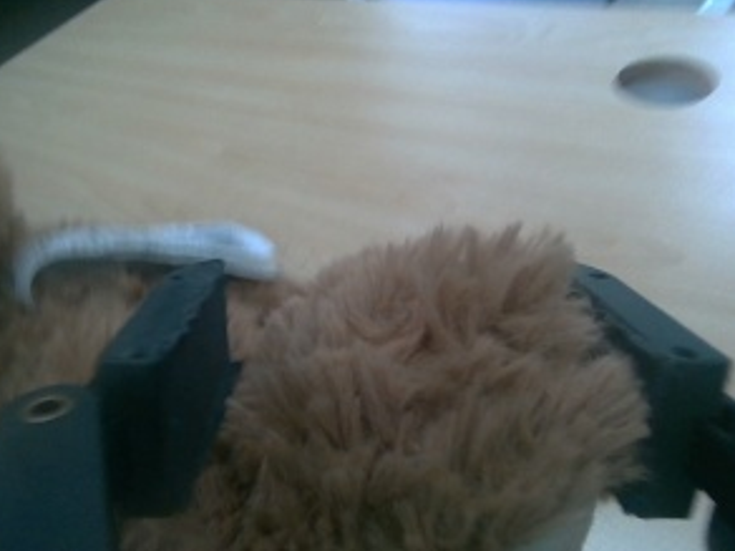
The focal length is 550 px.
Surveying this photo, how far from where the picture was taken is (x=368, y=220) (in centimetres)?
27.9

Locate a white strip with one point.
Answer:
(147, 242)

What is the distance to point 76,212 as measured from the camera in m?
0.322

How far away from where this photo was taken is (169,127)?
0.370 m

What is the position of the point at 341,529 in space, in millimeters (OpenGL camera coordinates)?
(-4, -35, -76)

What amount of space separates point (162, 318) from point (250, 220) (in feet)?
0.721

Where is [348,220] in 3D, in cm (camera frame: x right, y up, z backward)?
(-1.0, 2.9, -28.1)

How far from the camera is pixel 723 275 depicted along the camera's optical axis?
22.7 cm

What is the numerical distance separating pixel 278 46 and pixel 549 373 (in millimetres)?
406

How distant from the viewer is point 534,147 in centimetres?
29.7

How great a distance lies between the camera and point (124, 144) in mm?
365

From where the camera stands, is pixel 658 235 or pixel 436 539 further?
pixel 658 235

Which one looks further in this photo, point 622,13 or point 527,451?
point 622,13

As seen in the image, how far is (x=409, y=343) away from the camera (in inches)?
3.27

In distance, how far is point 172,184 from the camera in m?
0.326

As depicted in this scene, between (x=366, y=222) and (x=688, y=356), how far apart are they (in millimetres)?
213

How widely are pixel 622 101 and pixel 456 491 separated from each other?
0.298 meters

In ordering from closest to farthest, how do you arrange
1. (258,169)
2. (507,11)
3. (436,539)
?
(436,539)
(258,169)
(507,11)
